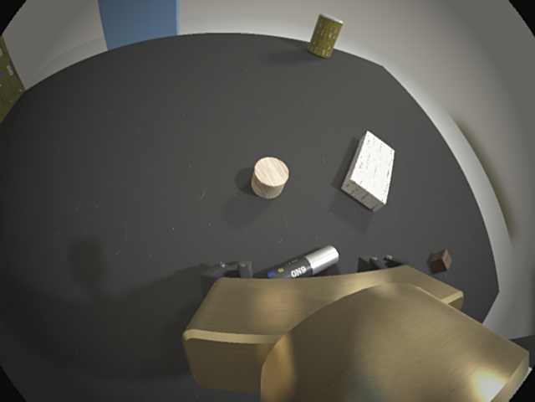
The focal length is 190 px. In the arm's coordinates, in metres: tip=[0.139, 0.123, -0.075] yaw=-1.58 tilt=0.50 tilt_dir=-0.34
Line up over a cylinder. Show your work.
Cylinder: at (269, 177)
Spot straight below the gripper: (302, 274)
Gap right in the image ~ -0.034 m
Gap up in the image ~ 0.083 m
Image right, in the arm's axes = (cos(yaw), sin(yaw)) = (cos(-1.58), sin(-1.58)) = (-0.009, -1.000)
Image up, in the arm's axes = (-sin(yaw), cos(yaw)) = (1.000, -0.009)
Move = gap right * image right + gap up * image up = -0.034 * (-0.009, -1.000) + 0.083 * (1.000, -0.009) = (0.083, 0.033) m
Goal = tip + move = (0.139, 0.123) + (0.083, 0.033) = (0.222, 0.156) m
Distance to move = sqrt(0.083**2 + 0.033**2) = 0.089 m
Lined up before the move (within 0.02 m)? 0.089 >= 0.02, so no
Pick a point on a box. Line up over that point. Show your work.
Box: at (370, 172)
Spot straight below the gripper: (302, 274)
Gap right in the image ~ 0.090 m
Gap up in the image ~ 0.108 m
Image right, in the arm's axes = (cos(yaw), sin(yaw)) = (cos(-1.58), sin(-1.58)) = (-0.009, -1.000)
Image up, in the arm's axes = (-sin(yaw), cos(yaw)) = (1.000, -0.009)
Move = gap right * image right + gap up * image up = 0.090 * (-0.009, -1.000) + 0.108 * (1.000, -0.009) = (0.107, -0.091) m
Goal = tip + move = (0.139, 0.123) + (0.107, -0.091) = (0.246, 0.032) m
Distance to move = sqrt(0.107**2 + (-0.091)**2) = 0.140 m
Lined up before the move (within 0.02 m)? 0.140 >= 0.02, so no
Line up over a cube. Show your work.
Cube: at (440, 261)
Spot straight below the gripper: (302, 274)
Gap right in the image ~ 0.201 m
Gap up in the image ~ -0.009 m (measured in the arm's xy plane; from this camera angle, the point appears above the landing spot)
Image right, in the arm's axes = (cos(yaw), sin(yaw)) = (cos(-1.58), sin(-1.58)) = (-0.009, -1.000)
Image up, in the arm's axes = (-sin(yaw), cos(yaw)) = (1.000, -0.009)
Move = gap right * image right + gap up * image up = 0.201 * (-0.009, -1.000) + (-0.009) * (1.000, -0.009) = (-0.011, -0.201) m
Goal = tip + move = (0.139, 0.123) + (-0.011, -0.201) = (0.128, -0.078) m
Distance to move = sqrt((-0.011)**2 + (-0.201)**2) = 0.201 m
Lined up before the move (within 0.02 m)? 0.201 >= 0.02, so no
